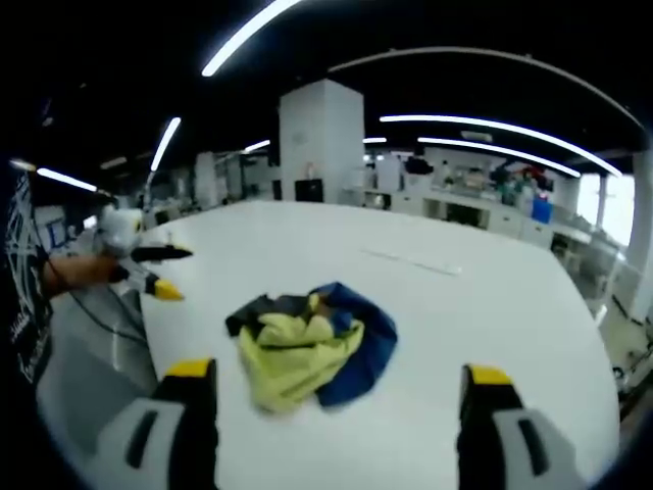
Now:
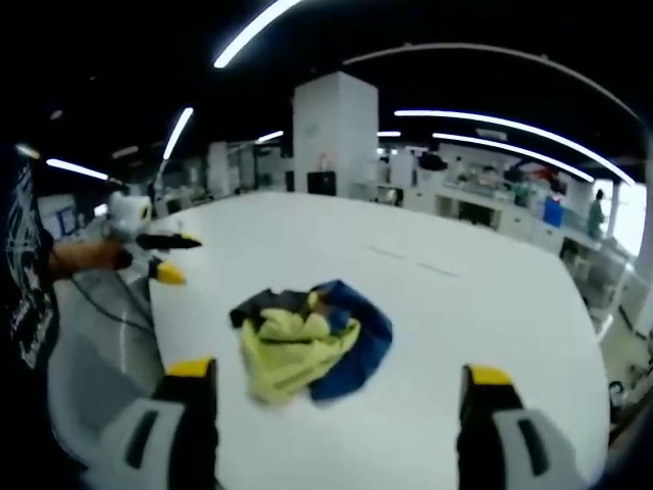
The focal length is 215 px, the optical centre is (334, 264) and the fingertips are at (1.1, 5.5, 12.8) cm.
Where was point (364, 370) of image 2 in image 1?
[372, 372]
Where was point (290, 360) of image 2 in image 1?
[294, 366]
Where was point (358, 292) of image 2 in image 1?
[359, 294]
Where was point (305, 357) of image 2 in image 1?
[310, 362]
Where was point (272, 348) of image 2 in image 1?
[274, 354]
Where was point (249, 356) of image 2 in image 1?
[249, 365]
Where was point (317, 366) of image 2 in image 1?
[323, 371]
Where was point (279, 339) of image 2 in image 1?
[280, 345]
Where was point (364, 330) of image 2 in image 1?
[368, 330]
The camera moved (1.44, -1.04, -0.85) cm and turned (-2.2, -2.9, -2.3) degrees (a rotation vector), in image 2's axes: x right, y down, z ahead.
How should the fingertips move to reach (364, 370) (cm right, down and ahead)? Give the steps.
Same point in image 1: (372, 372)
Lens distortion: small
With the camera's turn undone = (372, 372) rotated by (2.2, 2.9, 2.3) degrees = (378, 364)
Parallax in x = 378 - 364 = 14 px
Pixels from centre = 378 - 334 = 44 px
Depth = (focal length × move right - pixels from centre × move ahead) / parallax = (215 × 1.44 - 44 × (-0.85)) / 14 = (309.6 - (-37.4)) / 14 = 347 / 14 = 24.8 cm
Right of the camera ≈ 3.8 cm
Down from the camera ≈ 13.4 cm
Offset = (right, down, depth) - fingertips = (3.8, 13.4, 24.8) - (1.1, 5.5, 12.8) = (2.7, 7.9, 12.0) cm
Between the fingers? no
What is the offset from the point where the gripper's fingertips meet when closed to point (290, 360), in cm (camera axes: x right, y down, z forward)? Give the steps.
Same point in image 1: (294, 366)
Lens distortion: small
With the camera's turn undone = (294, 366) rotated by (2.2, 2.9, 2.3) degrees = (302, 354)
Parallax in x = 302 - 290 = 12 px
Pixels from centre = 302 - 334 = -32 px
Depth = (focal length × move right - pixels from centre × move ahead) / parallax = (215 × 1.44 - (-32) × (-0.85)) / 12 = (309.6 - 27.2) / 12 = 282.4 / 12 = 23.5 cm
Right of the camera ≈ -5.4 cm
Down from the camera ≈ 11.6 cm
Offset = (right, down, depth) - fingertips = (-5.4, 11.6, 23.5) - (1.1, 5.5, 12.8) = (-6.5, 6.1, 10.7) cm
Between the fingers? no
